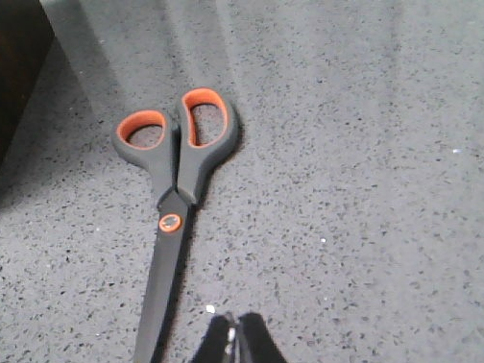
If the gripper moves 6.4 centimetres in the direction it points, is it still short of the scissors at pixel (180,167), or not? Yep
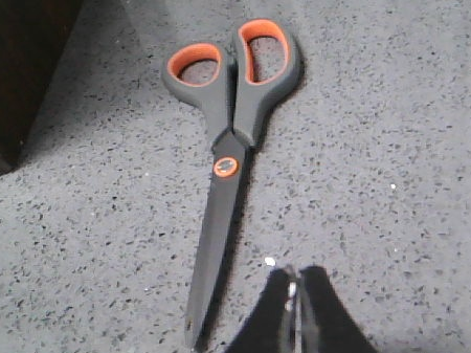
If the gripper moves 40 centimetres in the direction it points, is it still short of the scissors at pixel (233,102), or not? Nope
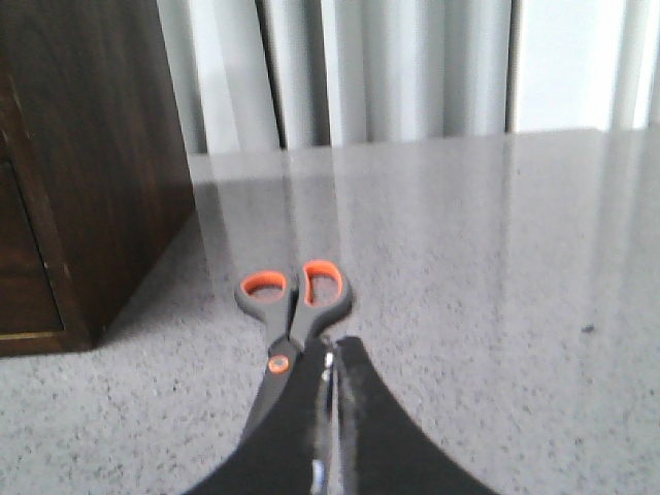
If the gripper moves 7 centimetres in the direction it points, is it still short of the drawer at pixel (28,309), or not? Yep
